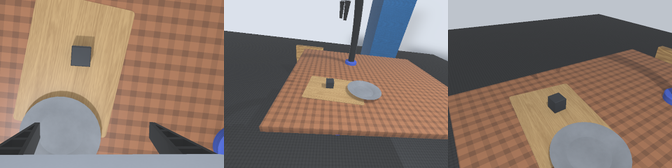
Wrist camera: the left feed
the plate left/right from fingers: Left by 4.6 cm.
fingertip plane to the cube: 28.1 cm.
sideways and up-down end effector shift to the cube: Left by 0.9 cm, up by 2.9 cm.
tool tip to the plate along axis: 31.8 cm.
